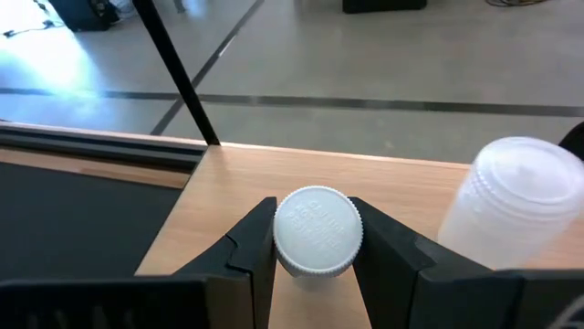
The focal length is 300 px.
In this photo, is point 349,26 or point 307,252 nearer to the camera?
point 307,252

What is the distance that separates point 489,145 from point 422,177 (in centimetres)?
6.9

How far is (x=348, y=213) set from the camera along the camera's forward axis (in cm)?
8.9

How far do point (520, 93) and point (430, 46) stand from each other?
0.60m

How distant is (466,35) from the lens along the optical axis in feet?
5.96

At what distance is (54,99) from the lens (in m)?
2.11

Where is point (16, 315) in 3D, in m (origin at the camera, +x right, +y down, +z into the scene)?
(-0.032, 0.018, 0.035)

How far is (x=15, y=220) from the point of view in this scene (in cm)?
26.4

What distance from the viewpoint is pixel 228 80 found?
1928 mm

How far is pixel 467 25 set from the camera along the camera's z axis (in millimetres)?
1890

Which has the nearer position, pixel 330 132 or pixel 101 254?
pixel 101 254

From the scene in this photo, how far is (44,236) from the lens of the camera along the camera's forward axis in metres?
0.25

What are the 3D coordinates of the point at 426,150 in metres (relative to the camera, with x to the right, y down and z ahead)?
(0.598, -0.059, 1.299)

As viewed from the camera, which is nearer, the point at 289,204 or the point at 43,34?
the point at 289,204

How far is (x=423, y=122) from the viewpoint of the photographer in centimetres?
141.4

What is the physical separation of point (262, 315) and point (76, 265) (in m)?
0.22

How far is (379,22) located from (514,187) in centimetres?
231.5

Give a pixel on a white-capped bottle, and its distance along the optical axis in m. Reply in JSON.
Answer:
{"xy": [318, 231], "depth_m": 0.086}
